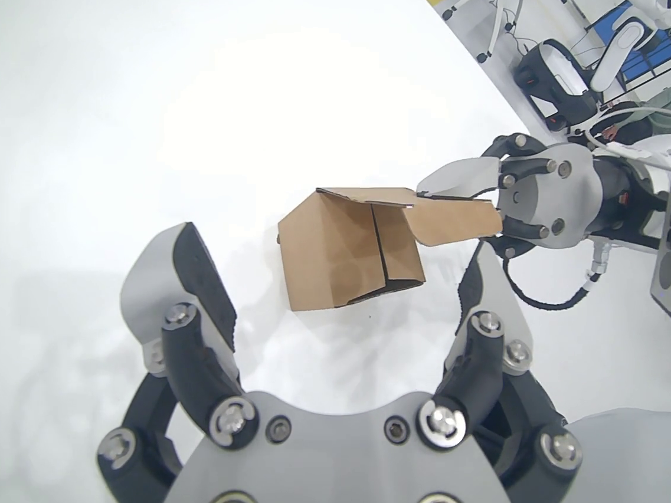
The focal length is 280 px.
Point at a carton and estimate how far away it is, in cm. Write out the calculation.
Pixel: (337, 263)
Endpoints: (282, 256), (499, 216)
Size in the image = √((499 - 282)² + (256 - 216)²) = 221 px
Actual size ≈ 16.1 cm
Depth = focal length × actual size / size in the image = 280 × 16.1 / 221 = 20.4 cm
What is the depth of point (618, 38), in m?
1.641
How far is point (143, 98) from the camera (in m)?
0.228
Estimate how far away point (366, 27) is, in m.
0.412
